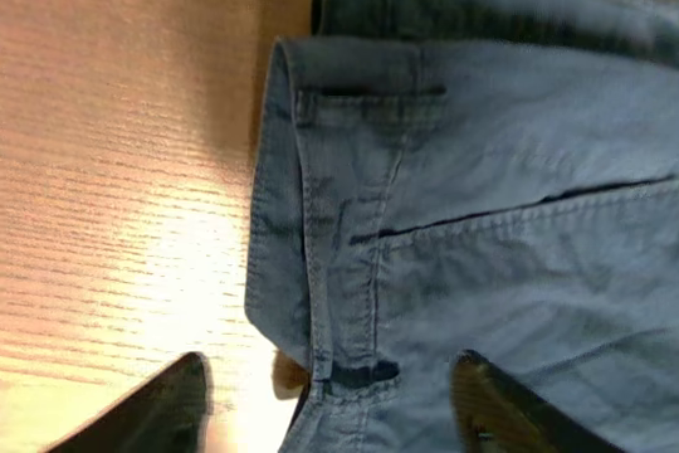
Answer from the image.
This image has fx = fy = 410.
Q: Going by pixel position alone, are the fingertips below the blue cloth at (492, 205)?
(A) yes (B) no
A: (A)
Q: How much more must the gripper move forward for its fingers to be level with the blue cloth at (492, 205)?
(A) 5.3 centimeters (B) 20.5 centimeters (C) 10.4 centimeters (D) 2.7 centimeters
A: (C)
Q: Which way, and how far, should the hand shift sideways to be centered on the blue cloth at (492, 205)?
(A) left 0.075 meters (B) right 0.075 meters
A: (B)
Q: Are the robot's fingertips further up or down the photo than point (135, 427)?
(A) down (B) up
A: (B)
